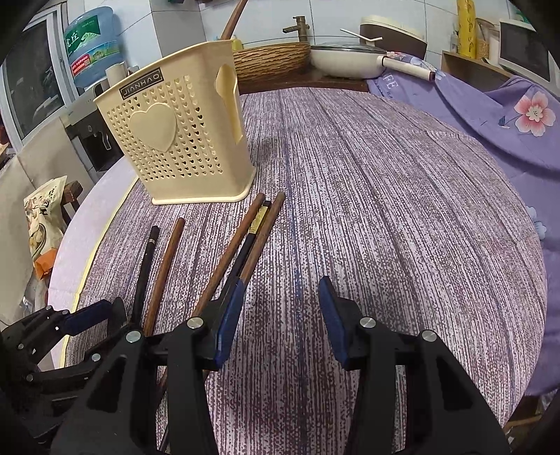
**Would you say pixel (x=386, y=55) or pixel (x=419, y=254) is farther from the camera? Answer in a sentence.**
As for pixel (x=386, y=55) and pixel (x=419, y=254), the farther away is pixel (x=386, y=55).

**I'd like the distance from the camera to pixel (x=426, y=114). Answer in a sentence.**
Looking through the camera, pixel (x=426, y=114) is about 344 millimetres away.

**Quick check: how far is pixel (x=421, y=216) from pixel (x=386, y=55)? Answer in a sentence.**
distance from pixel (x=421, y=216) to pixel (x=386, y=55) is roughly 690 millimetres

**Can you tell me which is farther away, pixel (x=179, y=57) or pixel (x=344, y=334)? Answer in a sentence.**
Between pixel (x=179, y=57) and pixel (x=344, y=334), the greater distance from the camera belongs to pixel (x=179, y=57).

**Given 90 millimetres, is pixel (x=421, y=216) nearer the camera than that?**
No

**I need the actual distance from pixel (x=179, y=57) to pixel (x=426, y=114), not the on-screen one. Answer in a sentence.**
Pixel (x=179, y=57) and pixel (x=426, y=114) sit about 474 millimetres from each other.

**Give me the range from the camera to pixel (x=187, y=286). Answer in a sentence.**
Relative to the camera, pixel (x=187, y=286) sits at a depth of 159 millimetres.

